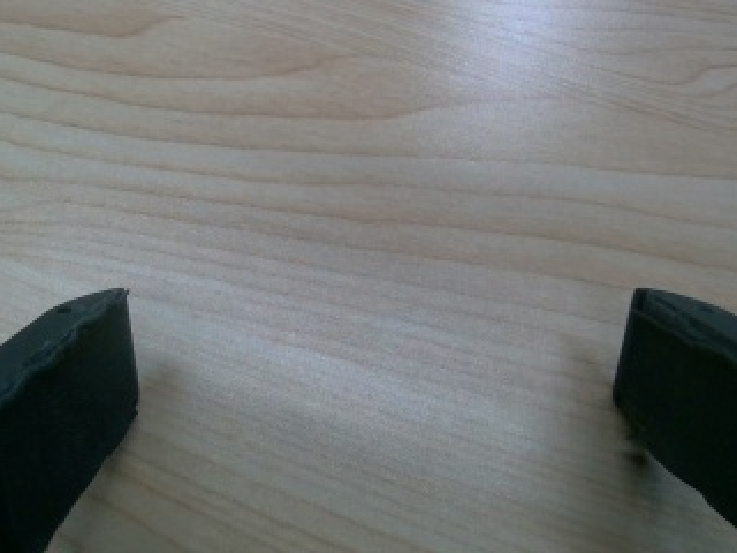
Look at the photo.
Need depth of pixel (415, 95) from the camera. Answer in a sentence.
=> The distance from the camera to pixel (415, 95) is 5.2 in.
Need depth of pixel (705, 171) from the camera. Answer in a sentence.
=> The distance from the camera to pixel (705, 171) is 4.9 in.
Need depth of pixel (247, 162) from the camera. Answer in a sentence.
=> The distance from the camera to pixel (247, 162) is 4.7 in.
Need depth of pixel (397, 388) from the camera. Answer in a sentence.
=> The distance from the camera to pixel (397, 388) is 3.8 in.
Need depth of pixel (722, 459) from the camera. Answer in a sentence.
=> The distance from the camera to pixel (722, 459) is 2.7 in.
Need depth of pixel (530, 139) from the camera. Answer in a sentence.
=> The distance from the camera to pixel (530, 139) is 5.0 in.
